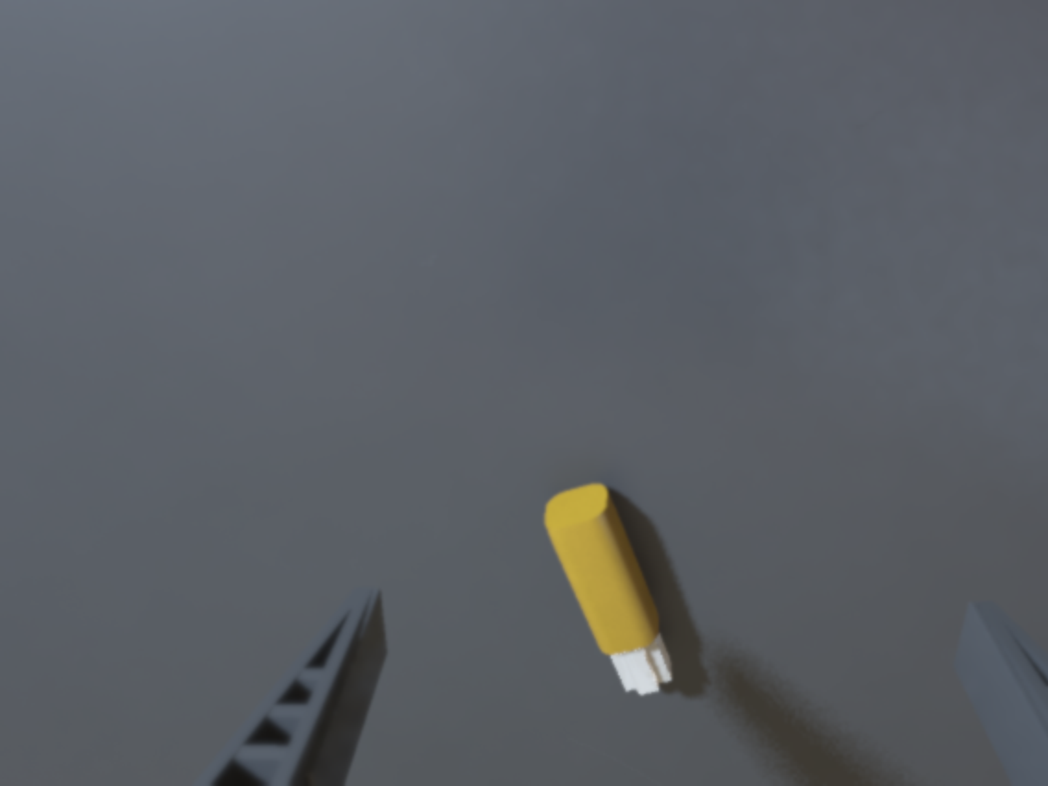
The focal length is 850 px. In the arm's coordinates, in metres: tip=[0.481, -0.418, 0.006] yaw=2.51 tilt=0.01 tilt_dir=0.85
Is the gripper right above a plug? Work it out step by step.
Plug: pixel (609, 585)
Going straight down, the gripper lands at: (652, 427)
Offset right in the picture: about -0.009 m
Offset up in the picture: about -0.033 m
Picture right, in the arm's axes = (cos(yaw), sin(yaw)) = (cos(2.51), sin(2.51)) = (-0.807, 0.590)
Picture up, in the arm's axes = (-sin(yaw), cos(yaw)) = (-0.590, -0.807)
Move = offset right * picture right + offset up * picture up = -0.009 * (-0.807, 0.590) + (-0.033) * (-0.590, -0.807) = (0.027, 0.021) m
New position = tip + move = (0.481, -0.418) + (0.027, 0.021) = (0.508, -0.397) m
Length of the move = sqrt(0.027^2 + 0.021^2) = 0.034 m
Lined up (within 0.02 m)? 0.034 >= 0.02, so no
